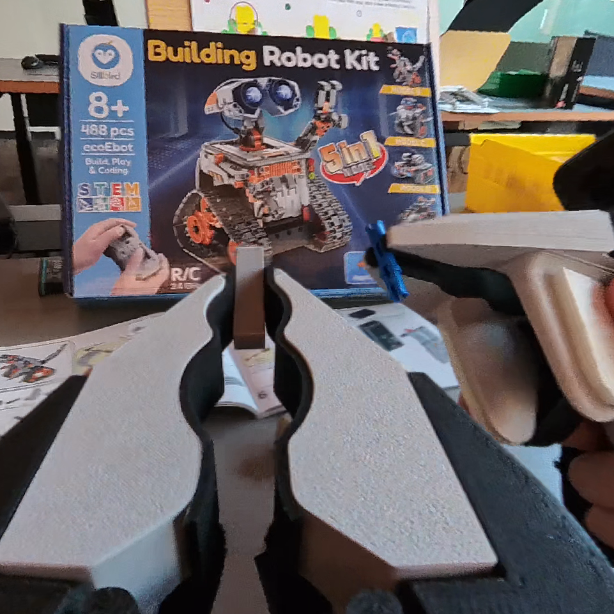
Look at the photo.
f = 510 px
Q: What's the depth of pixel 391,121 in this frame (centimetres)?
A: 46.5 centimetres
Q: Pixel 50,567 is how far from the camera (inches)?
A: 2.4 inches
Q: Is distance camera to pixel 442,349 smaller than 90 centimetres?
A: yes
